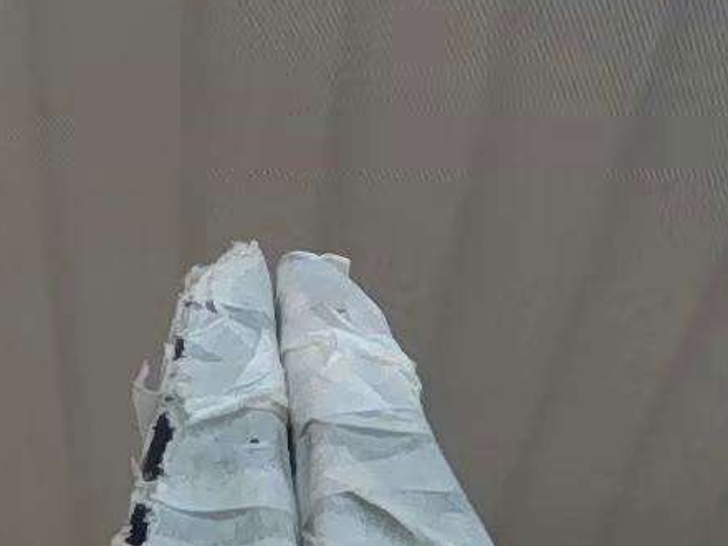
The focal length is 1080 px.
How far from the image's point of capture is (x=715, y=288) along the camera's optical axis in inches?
15.19

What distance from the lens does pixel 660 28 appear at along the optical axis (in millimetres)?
319

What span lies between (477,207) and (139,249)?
0.356ft

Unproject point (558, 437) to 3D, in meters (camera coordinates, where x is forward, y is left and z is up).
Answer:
(0.427, -0.073, -0.064)

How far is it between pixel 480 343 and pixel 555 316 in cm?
2.6

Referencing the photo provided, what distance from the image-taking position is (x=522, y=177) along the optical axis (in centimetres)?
34.6

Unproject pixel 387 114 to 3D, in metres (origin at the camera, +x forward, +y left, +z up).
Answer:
(0.326, -0.006, 0.046)

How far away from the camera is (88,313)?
0.361 meters

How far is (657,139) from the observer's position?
0.344 metres

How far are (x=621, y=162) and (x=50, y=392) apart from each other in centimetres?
20.9

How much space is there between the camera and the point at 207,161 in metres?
0.329

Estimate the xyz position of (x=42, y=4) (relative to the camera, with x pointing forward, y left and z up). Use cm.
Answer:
(29.1, 8.8, 7.4)

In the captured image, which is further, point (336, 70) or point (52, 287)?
point (52, 287)

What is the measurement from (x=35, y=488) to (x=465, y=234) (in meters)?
0.200

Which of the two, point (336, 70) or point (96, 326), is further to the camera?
point (96, 326)

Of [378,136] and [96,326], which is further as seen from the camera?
[96,326]

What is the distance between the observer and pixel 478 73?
1.053ft

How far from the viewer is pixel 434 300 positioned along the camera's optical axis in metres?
0.374

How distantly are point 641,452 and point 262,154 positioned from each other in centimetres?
20.6

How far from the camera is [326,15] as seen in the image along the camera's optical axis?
0.304 meters
